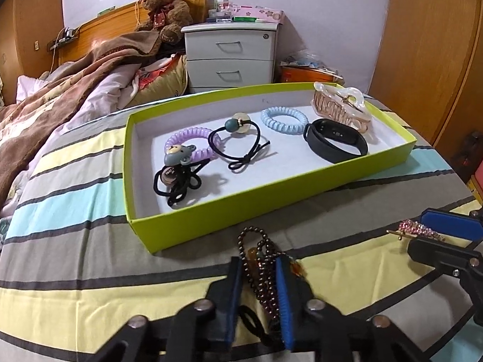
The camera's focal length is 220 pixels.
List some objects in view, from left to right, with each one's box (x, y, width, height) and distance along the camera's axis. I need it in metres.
- black hair tie: [153, 159, 57, 48]; 0.147 m
- purple spiral hair tie: [164, 127, 58, 36]; 0.194 m
- white drawer cabinet: [182, 22, 96, 71]; 0.751 m
- black hair tie: [208, 118, 62, 53]; 0.197 m
- black hair tie: [237, 305, 46, 45]; 0.108 m
- blue spiral hair tie: [261, 107, 48, 28]; 0.224 m
- black smart wristband: [303, 118, 65, 45]; 0.190 m
- beige hair claw clip: [312, 82, 61, 51]; 0.205 m
- pink beaded hair clip: [387, 219, 58, 22]; 0.122 m

